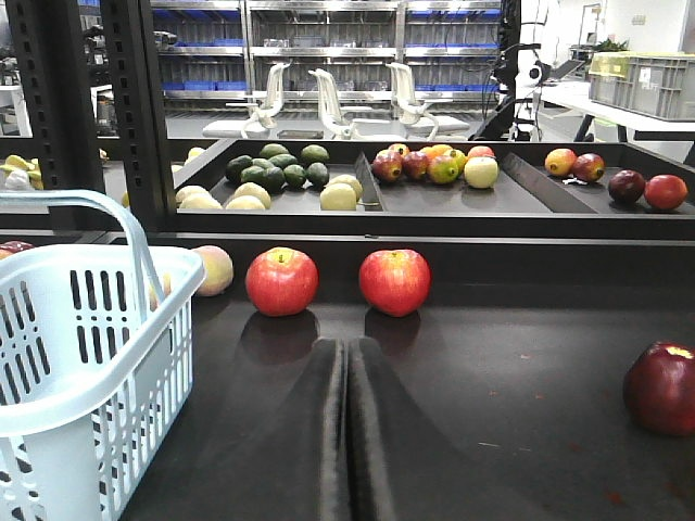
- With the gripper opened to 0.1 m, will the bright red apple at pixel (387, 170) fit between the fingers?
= Yes
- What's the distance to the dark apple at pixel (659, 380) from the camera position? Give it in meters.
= 0.49
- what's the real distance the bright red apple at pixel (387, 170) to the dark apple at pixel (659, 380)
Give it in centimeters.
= 93
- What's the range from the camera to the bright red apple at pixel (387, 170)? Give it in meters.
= 1.35
